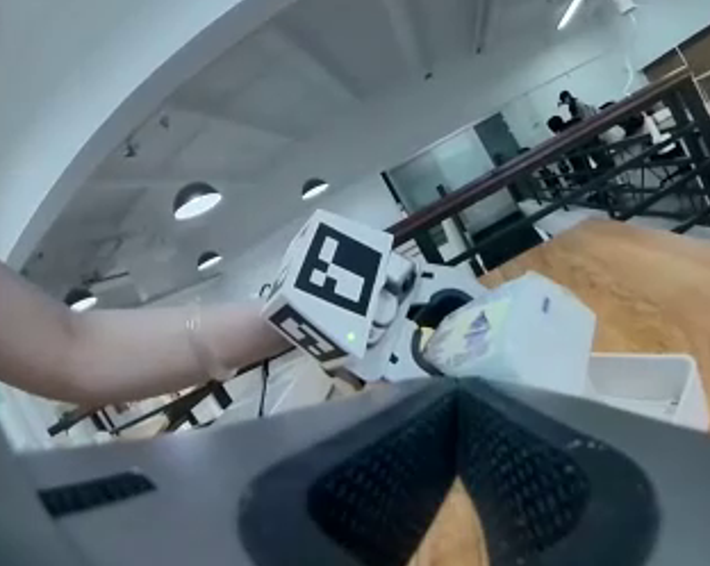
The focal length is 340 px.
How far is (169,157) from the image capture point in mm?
4879

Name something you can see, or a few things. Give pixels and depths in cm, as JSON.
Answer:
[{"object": "container", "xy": [654, 387], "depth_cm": 20.3}, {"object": "packet", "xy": [504, 326], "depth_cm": 19.3}]

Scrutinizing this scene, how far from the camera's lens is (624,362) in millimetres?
225

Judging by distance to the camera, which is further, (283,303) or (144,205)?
(144,205)

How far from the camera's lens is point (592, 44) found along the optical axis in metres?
4.415

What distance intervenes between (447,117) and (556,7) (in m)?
3.005

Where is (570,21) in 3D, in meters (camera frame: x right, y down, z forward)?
(3.861, -4.916, 4.386)

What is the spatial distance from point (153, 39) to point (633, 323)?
78.42 inches

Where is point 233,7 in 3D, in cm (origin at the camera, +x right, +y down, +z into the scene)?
(-58.1, -109.1, 117.2)

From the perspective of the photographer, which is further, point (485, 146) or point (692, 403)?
point (485, 146)

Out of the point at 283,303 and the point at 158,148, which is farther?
the point at 158,148

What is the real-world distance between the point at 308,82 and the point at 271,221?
10.404ft

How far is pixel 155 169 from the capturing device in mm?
4998

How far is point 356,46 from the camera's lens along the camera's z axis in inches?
163.32

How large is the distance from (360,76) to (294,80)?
4.021ft

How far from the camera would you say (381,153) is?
624.4 cm

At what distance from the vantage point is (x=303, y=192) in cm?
634.0

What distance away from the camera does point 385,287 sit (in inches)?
9.99
